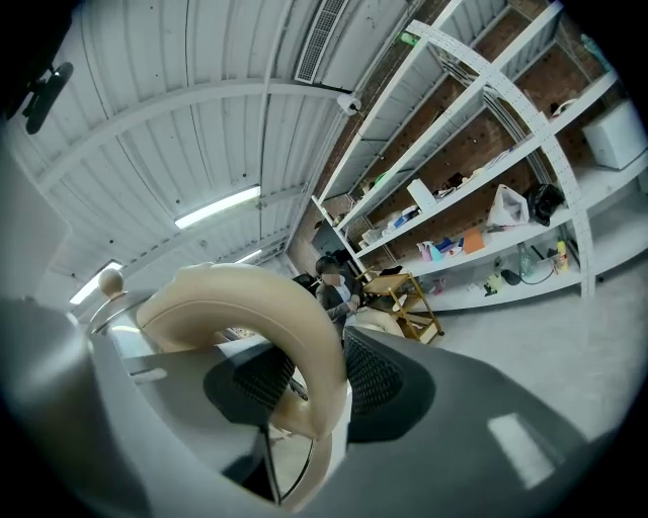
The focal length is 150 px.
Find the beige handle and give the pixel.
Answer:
[253,305]

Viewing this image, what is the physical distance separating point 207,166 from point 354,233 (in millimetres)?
2293

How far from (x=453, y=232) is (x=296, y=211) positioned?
3495 mm

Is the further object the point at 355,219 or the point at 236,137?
the point at 355,219

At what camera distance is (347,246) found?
6.135 feet

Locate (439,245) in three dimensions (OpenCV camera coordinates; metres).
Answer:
(1.083, -0.089, 1.198)

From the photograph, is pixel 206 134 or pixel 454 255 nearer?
pixel 454 255

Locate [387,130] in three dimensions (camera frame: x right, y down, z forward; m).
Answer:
(0.618, -1.169, 1.136)

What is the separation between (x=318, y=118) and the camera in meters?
1.718

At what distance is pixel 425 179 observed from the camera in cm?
128.9

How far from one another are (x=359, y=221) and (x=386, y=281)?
1.238 meters

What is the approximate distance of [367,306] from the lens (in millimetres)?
1542

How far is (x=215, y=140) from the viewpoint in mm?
1202

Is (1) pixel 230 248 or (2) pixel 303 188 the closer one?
(2) pixel 303 188

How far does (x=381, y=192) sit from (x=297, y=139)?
4.943ft

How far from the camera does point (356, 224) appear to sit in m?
2.380

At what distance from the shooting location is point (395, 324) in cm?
115.0

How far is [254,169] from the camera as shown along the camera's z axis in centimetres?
195.9
